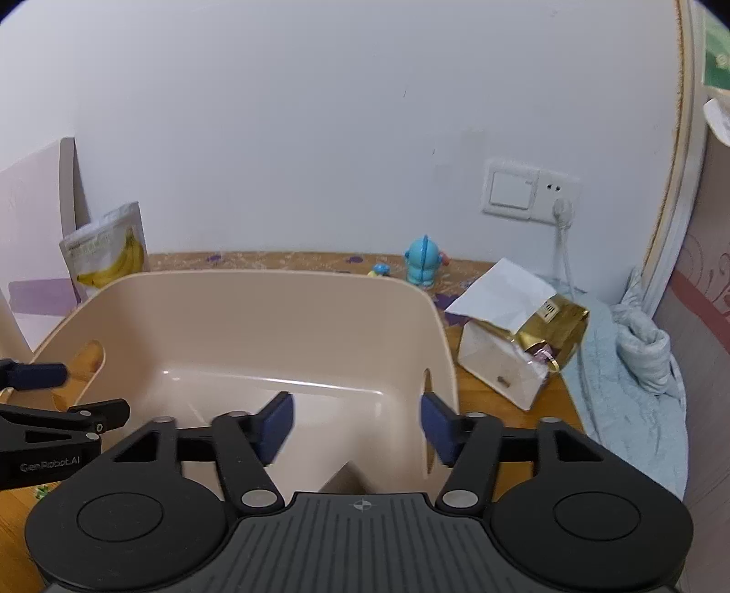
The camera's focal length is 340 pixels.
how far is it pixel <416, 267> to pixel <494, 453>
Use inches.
16.2 in

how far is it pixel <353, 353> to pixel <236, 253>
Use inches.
14.7 in

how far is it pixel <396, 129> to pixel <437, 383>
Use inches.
15.8 in

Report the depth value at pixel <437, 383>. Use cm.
20.0 cm

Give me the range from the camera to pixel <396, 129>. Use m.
0.444 m

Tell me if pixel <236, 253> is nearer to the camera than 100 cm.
Yes

